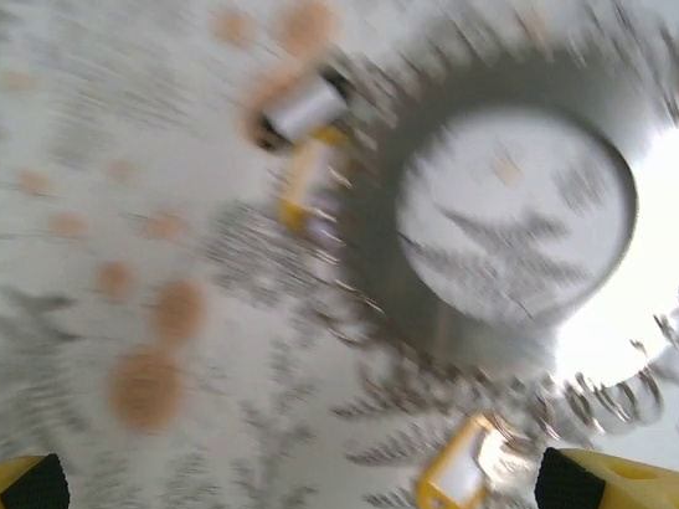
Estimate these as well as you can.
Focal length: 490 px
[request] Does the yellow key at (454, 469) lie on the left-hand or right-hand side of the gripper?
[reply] right
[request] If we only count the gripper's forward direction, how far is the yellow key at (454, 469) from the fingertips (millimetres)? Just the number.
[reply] 73
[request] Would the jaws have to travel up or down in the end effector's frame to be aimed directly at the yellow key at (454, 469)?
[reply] down
